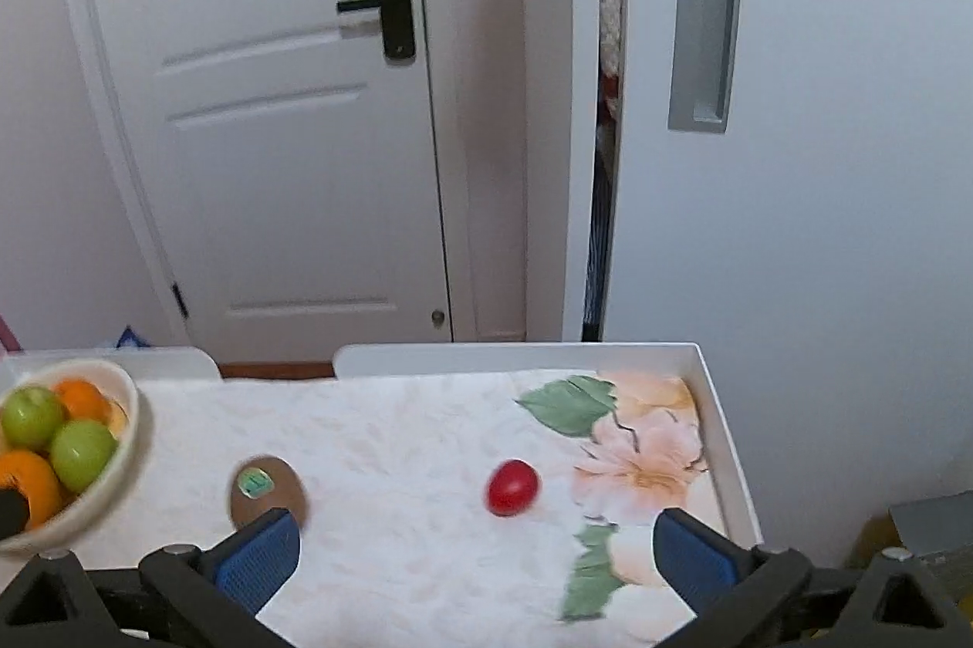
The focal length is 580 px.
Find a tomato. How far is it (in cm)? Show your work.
Location: (511, 487)
Edges: (498, 517), (525, 463)
Apparent size = √((525 - 498)² + (517 - 463)²) = 60 px
Real size ≈ 3.7 cm
Distance = focal length · real size / apparent size = 580 · 3.7 / 60 = 35.8 cm
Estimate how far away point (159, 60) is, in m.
1.008
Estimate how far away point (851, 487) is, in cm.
66.6
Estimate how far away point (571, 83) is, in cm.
35.7
